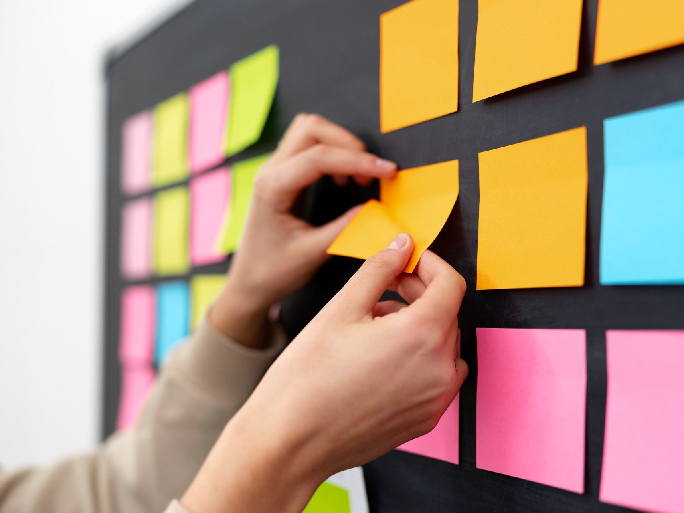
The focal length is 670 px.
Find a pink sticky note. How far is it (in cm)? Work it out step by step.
Pixel: (531, 404)
Edge pixels: (523, 329), (539, 481)
Size in pixels = sqrt((539 - 523)^2 + (481 - 329)^2) = 153 px
Actual size: about 7.6 cm
Depth = focal length * actual size / size in pixels = 670 * 7.6 / 153 = 33.3 cm
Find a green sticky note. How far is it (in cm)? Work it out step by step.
Pixel: (251, 97)
Edge pixels: (234, 154), (270, 45)
Size in pixels = sqrt((270 - 234)^2 + (154 - 45)^2) = 115 px
Actual size: about 8.9 cm
Depth = focal length * actual size / size in pixels = 670 * 8.9 / 115 = 51.9 cm
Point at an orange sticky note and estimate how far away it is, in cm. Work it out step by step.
Pixel: (533, 213)
Edge pixels: (519, 287), (548, 136)
Size in pixels = sqrt((548 - 519)^2 + (287 - 136)^2) = 154 px
Actual size: about 7.7 cm
Depth = focal length * actual size / size in pixels = 670 * 7.7 / 154 = 33.5 cm
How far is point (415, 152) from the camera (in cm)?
39.3
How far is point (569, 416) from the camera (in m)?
0.317
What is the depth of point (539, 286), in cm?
33.1
